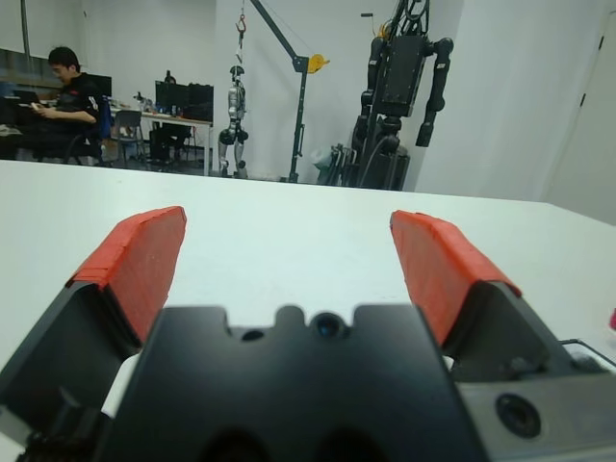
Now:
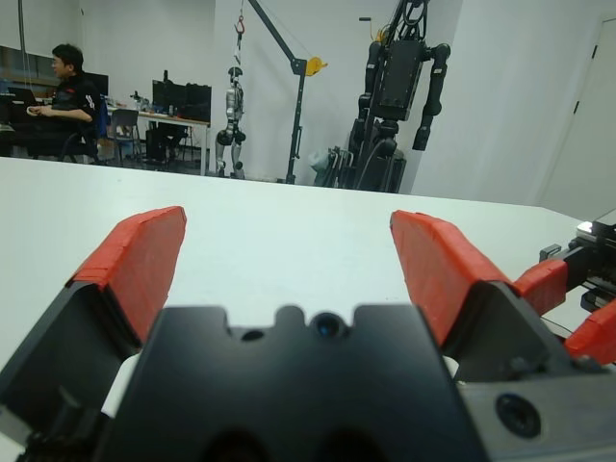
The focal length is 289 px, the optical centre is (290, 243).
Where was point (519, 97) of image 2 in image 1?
[524, 92]
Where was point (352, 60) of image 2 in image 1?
[354, 56]
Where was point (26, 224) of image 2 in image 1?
[28, 227]
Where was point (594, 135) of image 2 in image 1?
[600, 129]
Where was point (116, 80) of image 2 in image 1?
[120, 81]
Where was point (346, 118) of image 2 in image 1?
[348, 116]
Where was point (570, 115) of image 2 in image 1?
[576, 109]
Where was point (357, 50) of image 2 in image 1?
[359, 47]
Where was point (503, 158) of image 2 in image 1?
[509, 153]
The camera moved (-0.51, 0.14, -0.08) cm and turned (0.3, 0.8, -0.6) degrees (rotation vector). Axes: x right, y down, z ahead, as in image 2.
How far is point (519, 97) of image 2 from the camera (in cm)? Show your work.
Same point in image 1: (524, 92)
Lens distortion: small
Without the rotation = (524, 92) rotated by (-0.3, -0.8, 0.6) degrees = (518, 98)
Parallax in x = 518 - 519 = -1 px, too small to triangulate
Depth by eye ≈ 212.1 cm
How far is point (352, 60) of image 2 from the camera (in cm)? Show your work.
Same point in image 1: (354, 56)
Lens distortion: small
Without the rotation = (354, 56) rotated by (-0.3, -0.8, 0.6) degrees = (352, 59)
Parallax in y = 59 - 60 = -1 px, too small to triangulate
Depth by eye ≈ 226.8 cm
